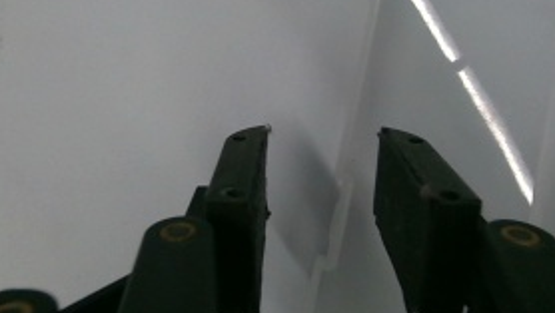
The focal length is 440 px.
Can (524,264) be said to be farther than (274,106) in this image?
No

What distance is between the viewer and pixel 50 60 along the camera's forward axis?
0.133 m

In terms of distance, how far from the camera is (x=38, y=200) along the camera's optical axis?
13.1 cm

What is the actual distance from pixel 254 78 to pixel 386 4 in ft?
0.150

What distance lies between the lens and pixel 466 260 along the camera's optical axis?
71mm

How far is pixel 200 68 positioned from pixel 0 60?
0.064 metres

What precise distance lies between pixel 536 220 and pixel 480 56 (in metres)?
0.050

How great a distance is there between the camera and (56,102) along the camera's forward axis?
0.434 ft

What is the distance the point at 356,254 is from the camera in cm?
12.5

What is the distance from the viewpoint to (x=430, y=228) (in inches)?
2.75

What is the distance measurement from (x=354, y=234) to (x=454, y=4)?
75mm

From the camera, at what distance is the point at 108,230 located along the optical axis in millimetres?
129

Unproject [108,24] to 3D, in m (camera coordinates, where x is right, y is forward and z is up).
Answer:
(-0.053, 0.133, 0.041)

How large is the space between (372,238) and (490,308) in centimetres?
6.0

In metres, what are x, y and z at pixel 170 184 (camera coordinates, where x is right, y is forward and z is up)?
(-0.031, 0.129, -0.008)

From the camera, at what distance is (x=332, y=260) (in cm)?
12.6

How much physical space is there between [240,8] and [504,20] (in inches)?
3.12

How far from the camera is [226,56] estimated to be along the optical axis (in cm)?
13.0

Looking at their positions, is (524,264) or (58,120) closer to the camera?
(524,264)

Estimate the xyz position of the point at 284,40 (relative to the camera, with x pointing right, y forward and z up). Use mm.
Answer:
(2, 129, 35)
